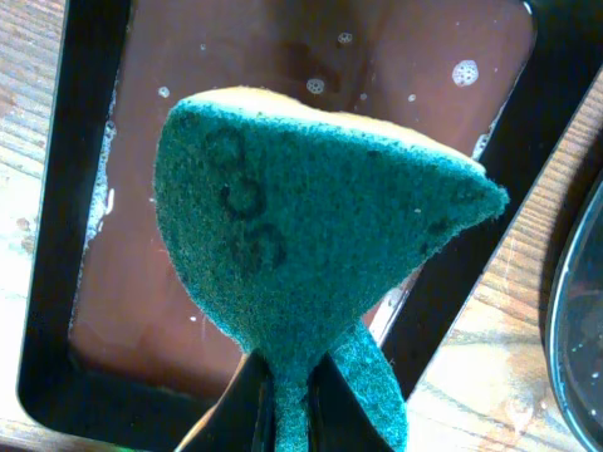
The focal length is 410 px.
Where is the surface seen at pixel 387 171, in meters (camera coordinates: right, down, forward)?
(0.015, -0.010, 0.073)

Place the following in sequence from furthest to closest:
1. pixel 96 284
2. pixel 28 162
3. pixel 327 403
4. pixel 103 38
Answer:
pixel 96 284, pixel 28 162, pixel 103 38, pixel 327 403

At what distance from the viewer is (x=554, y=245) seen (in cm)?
22.9

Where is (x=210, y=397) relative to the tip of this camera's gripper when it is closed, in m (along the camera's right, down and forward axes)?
(-0.052, 0.071, 0.153)

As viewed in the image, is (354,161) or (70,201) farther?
(70,201)

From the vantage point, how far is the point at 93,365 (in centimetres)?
23.2

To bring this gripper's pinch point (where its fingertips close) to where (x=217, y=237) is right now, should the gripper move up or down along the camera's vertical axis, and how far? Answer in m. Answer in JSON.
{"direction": "up", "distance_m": 0.032}

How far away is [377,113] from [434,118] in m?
0.027

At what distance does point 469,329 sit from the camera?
0.247 meters

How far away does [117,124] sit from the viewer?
185 mm

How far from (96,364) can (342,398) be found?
0.699 feet

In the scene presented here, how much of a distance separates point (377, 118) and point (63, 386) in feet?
0.714

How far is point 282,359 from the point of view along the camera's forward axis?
0.085 meters

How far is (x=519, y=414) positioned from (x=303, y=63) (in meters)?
0.266

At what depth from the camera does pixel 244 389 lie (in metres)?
0.072

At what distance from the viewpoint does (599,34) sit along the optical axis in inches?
6.26

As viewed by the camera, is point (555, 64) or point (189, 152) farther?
point (555, 64)

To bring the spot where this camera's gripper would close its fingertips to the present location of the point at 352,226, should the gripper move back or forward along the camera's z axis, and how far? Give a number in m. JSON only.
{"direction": "back", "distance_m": 0.019}

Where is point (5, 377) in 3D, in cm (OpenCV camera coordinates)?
(-17.9, 9.1, 23.8)

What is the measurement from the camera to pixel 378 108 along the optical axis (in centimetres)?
19.2

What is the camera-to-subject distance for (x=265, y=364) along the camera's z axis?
0.084 metres

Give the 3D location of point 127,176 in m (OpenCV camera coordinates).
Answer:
(-0.084, -0.024, 0.194)

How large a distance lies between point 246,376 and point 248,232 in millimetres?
27

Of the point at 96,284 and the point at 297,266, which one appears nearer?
the point at 297,266

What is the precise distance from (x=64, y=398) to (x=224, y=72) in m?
0.190

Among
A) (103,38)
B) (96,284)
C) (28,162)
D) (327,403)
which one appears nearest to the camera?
(327,403)

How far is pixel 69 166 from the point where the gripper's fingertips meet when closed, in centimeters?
13.4
